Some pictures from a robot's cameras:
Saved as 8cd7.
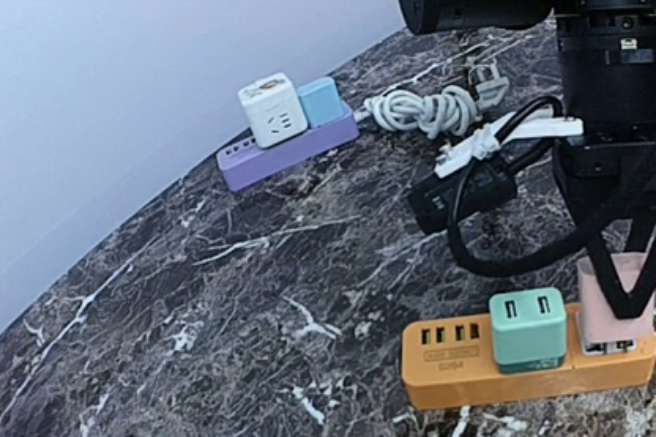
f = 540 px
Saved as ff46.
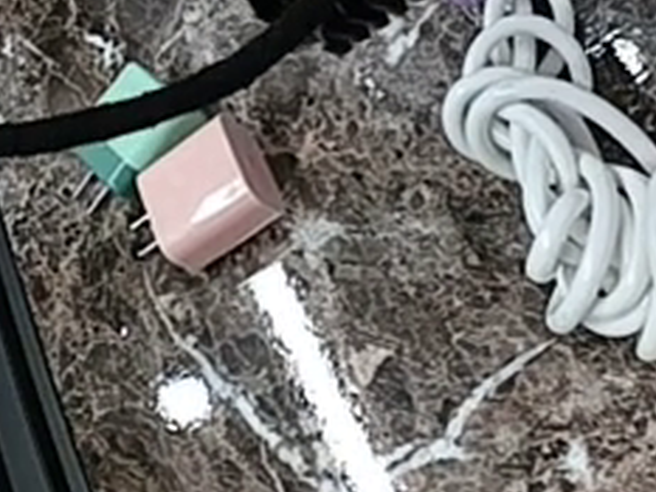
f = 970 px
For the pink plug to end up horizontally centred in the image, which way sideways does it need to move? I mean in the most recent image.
right
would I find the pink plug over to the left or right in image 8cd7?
right
